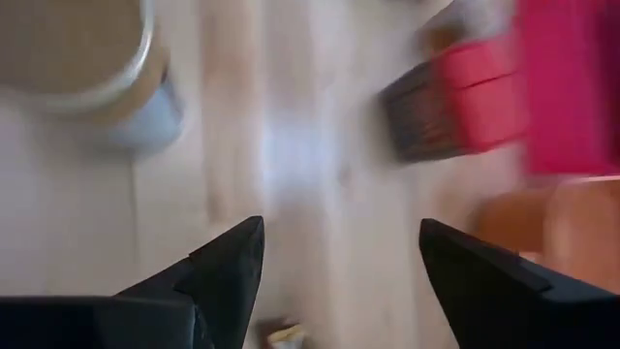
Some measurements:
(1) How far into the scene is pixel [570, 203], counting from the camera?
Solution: 0.210 m.
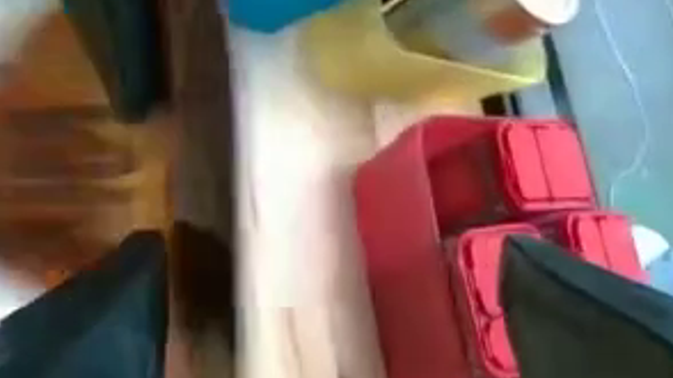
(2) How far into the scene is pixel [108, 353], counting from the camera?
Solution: 0.075 m.
